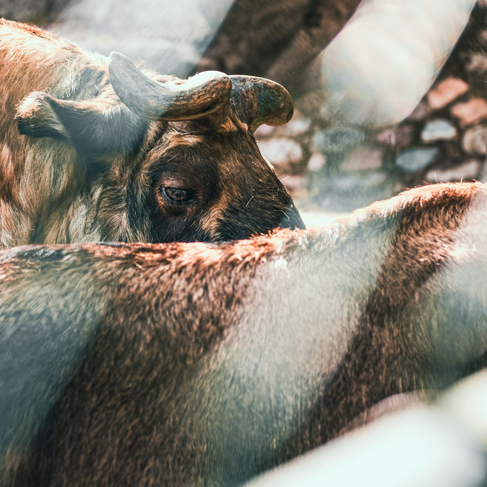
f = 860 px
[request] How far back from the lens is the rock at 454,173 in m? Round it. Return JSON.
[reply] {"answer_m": 2.0}
